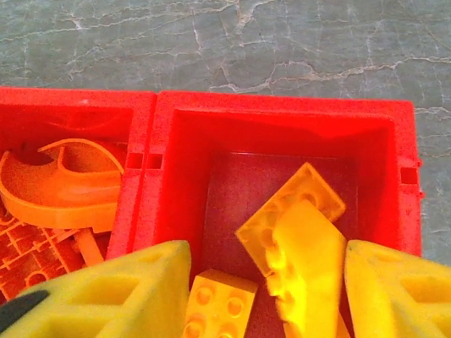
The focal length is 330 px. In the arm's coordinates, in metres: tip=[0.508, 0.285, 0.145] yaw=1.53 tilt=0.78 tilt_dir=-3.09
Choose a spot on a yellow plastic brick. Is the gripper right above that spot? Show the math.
Yellow plastic brick: at (306, 186)
Spot straight below the gripper: (285, 250)
Error right in the image ≈ 0.014 m
Error up in the image ≈ 0.032 m
Image right, in the arm's axes = (cos(yaw), sin(yaw)) = (cos(1.53), sin(1.53)) = (0.041, 0.999)
Image up, in the arm's axes = (-sin(yaw), cos(yaw)) = (-0.999, 0.041)
Move = error right × image right + error up × image up = 0.014 × (0.041, 0.999) + 0.032 × (-0.999, 0.041) = (-0.031, 0.015) m
Target = tip + move = (0.508, 0.285) + (-0.031, 0.015) = (0.477, 0.300) m
Distance to move = √((-0.031)² + 0.015²) = 0.034 m
Lined up (within 0.02 m)? 0.034 ≥ 0.02, so no
